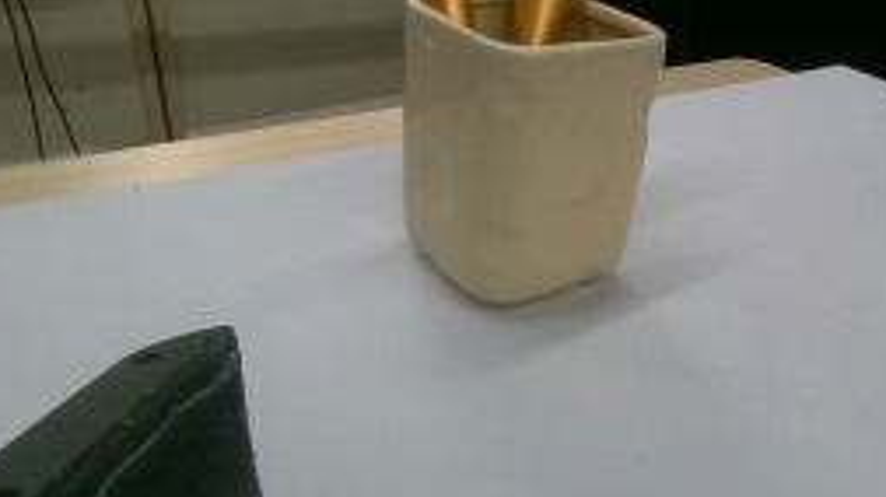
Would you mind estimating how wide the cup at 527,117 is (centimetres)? Somewhere near 9.8 centimetres.
